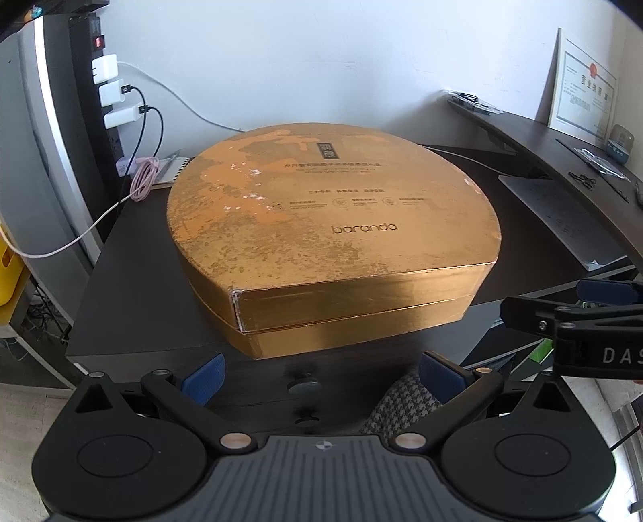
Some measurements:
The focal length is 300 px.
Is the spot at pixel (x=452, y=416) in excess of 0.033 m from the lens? Yes.
